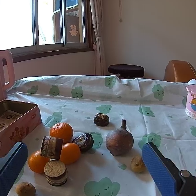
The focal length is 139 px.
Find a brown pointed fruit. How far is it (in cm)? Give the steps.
Pixel: (119, 142)
Edge pixels: (109, 151), (129, 131)
Size in the image = sqrt((129 - 109)^2 + (151 - 131)^2) = 28 px
Actual size: about 4.7 cm
Distance from the camera = focal length * actual size / size in the image = 139 * 4.7 / 28 = 23.3 cm
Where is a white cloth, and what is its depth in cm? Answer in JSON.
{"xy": [184, 151], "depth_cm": 21.0}
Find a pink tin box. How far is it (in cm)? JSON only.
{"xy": [8, 137], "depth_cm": 23.9}
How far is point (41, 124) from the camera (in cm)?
33.7
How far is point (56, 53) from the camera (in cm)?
168.1
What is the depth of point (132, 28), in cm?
214.0
